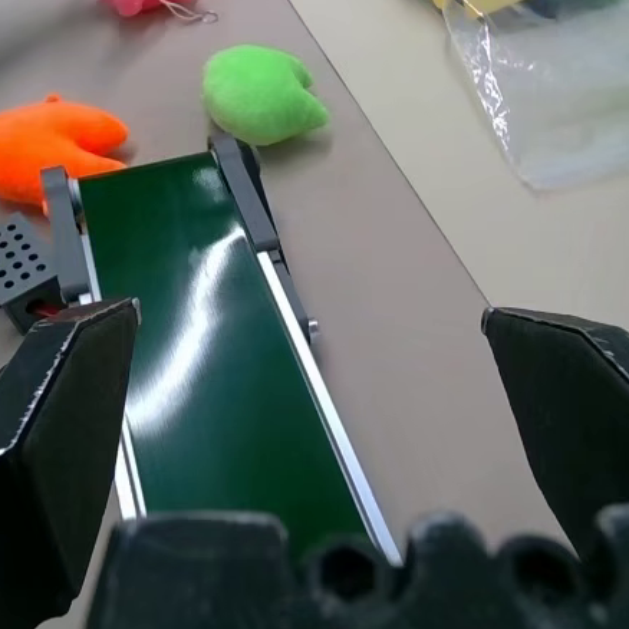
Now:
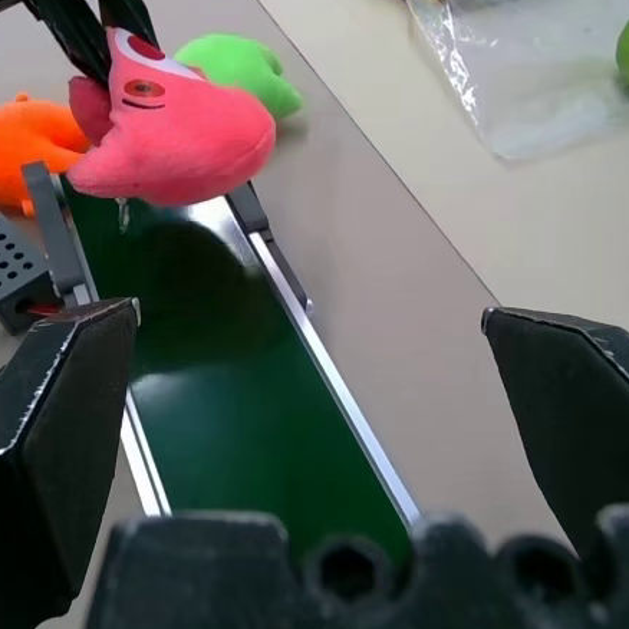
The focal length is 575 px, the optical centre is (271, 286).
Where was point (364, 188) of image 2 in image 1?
[384, 209]
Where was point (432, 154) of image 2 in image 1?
[458, 178]
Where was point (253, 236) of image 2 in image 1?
[261, 255]
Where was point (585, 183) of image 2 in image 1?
[615, 217]
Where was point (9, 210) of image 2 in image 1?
[30, 209]
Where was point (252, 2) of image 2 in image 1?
[288, 12]
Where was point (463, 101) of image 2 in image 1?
[494, 125]
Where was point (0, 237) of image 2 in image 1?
[17, 237]
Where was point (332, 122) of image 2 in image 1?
[358, 139]
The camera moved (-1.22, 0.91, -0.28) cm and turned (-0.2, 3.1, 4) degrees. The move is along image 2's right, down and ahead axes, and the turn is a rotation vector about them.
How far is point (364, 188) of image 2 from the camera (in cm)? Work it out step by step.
Same point in image 1: (384, 209)
Lens distortion: small
With the camera's turn undone = (384, 209) rotated by (0.2, -3.1, -4) degrees = (346, 201)
Parallax in x = 346 - 364 = -18 px
Pixels from centre = 346 - 271 = 75 px
Depth = (focal length · move right - pixels from centre · move ahead) / parallax = (575 · (-1.22) - 75 · (-0.28)) / (-18) = (-701.5 - (-21)) / (-18) = -680.5 / (-18) = 37.8 cm
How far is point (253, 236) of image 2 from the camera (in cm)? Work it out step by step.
Same point in image 1: (261, 255)
Lens distortion: small
With the camera's turn undone = (261, 255) rotated by (0.2, -3.1, -4) degrees = (228, 255)
Parallax in x = 228 - 253 = -25 px
Pixels from centre = 228 - 271 = -43 px
Depth = (focal length · move right - pixels from centre · move ahead) / parallax = (575 · (-1.22) - (-43) · (-0.28)) / (-25) = (-701.5 - 12.04) / (-25) = -713.54 / (-25) = 28.5 cm
